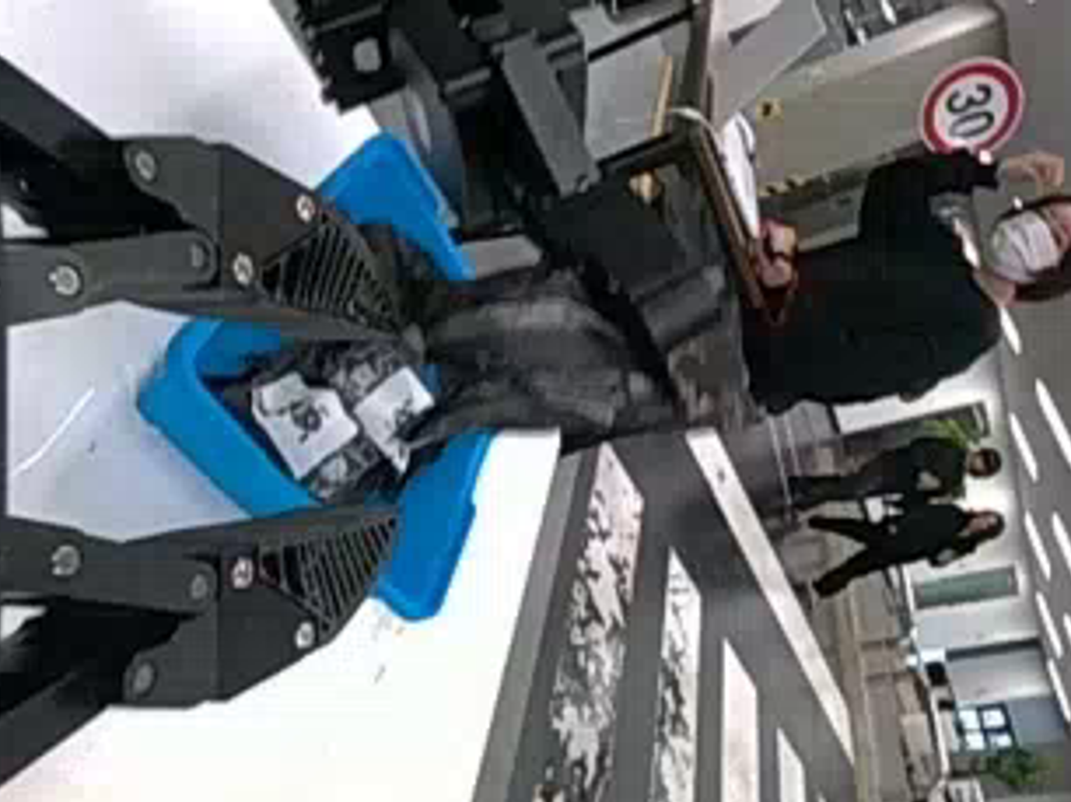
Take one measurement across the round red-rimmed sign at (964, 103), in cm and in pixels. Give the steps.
Physical span: about 41.6 cm
Edges: (927, 98), (1020, 111)
Span in pixels = sqrt((1020 - 927)^2 + (111 - 98)^2) = 94 px
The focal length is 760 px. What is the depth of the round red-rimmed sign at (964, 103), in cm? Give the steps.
Depth = focal length * physical span / span in pixels = 760 * 41.6 / 94 = 336.3 cm
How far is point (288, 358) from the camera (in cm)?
50.5
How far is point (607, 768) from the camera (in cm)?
242.7
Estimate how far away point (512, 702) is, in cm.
203.5
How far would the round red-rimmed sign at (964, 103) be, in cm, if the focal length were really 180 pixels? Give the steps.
Depth = focal length * physical span / span in pixels = 180 * 41.6 / 94 = 79.7 cm
